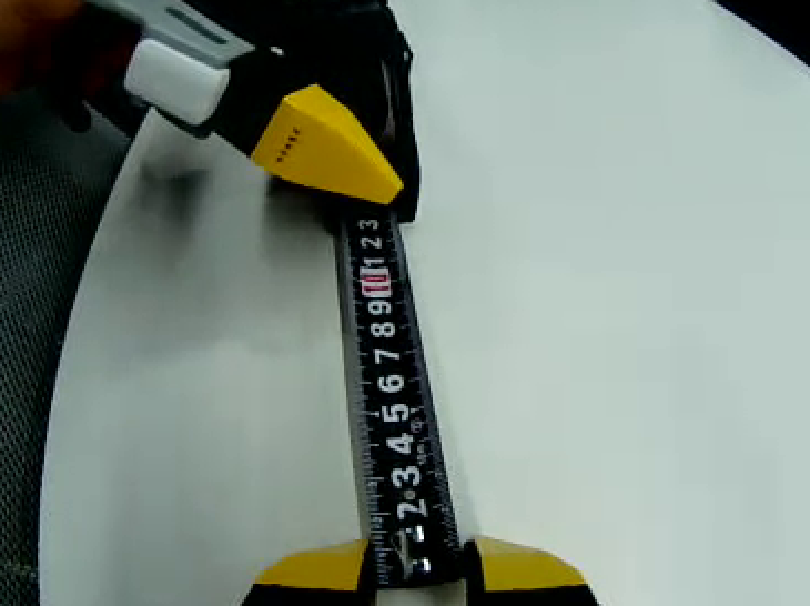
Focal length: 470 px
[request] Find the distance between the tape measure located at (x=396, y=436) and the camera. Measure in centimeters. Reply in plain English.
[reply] From the viewpoint of this photo, the tape measure located at (x=396, y=436) is 13.3 centimeters away.
